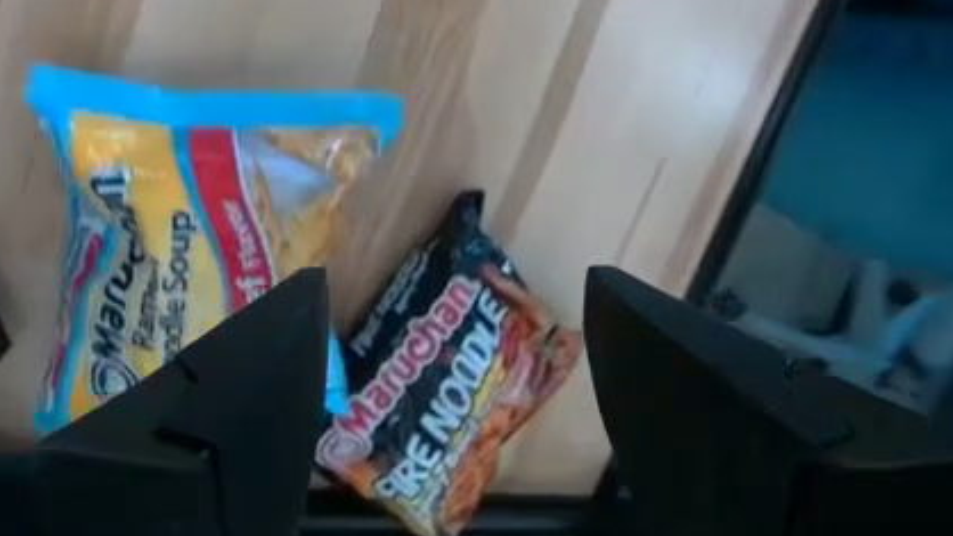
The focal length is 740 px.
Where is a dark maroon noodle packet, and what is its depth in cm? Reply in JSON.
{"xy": [438, 391], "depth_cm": 31.1}
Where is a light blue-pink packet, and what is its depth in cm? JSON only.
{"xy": [185, 249], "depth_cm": 24.9}
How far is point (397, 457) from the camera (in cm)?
30.8
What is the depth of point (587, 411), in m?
0.421
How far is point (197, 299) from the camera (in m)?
0.252
